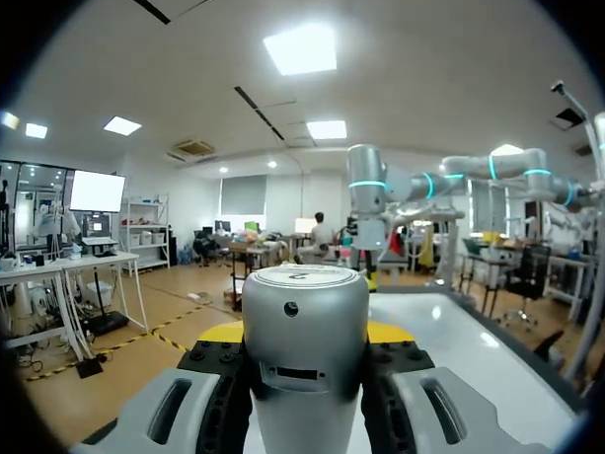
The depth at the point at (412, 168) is 448 cm.
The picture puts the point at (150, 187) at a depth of 389 cm.
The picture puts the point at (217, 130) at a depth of 313 cm.
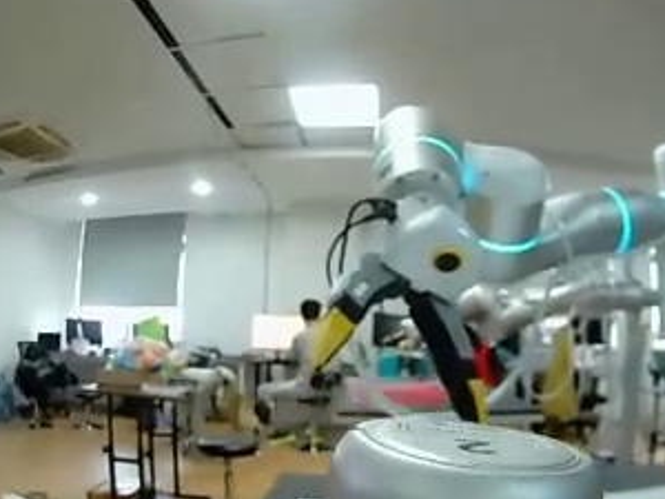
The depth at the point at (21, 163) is 385 cm.
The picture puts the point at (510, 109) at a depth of 324 cm.
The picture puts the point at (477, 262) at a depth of 39 cm.
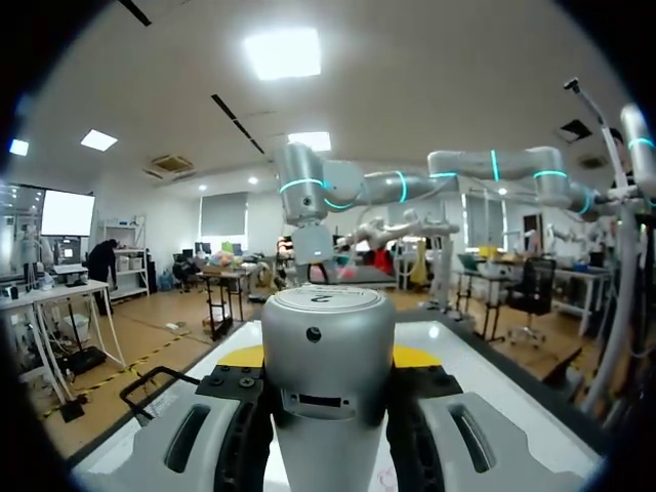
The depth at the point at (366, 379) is 7 cm.
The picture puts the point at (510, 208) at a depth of 379 cm.
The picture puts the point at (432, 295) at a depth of 220 cm.
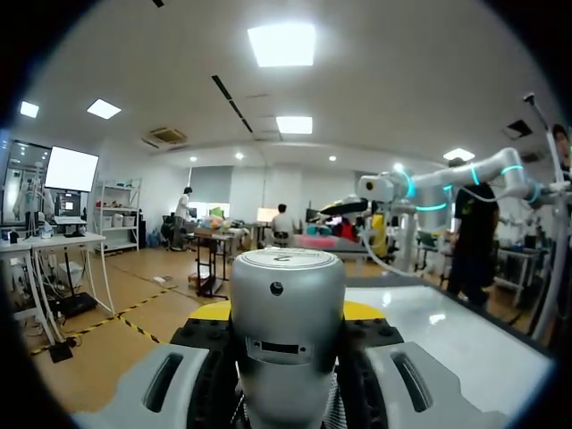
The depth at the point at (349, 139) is 349 cm.
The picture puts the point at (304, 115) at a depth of 273 cm.
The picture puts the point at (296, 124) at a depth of 297 cm.
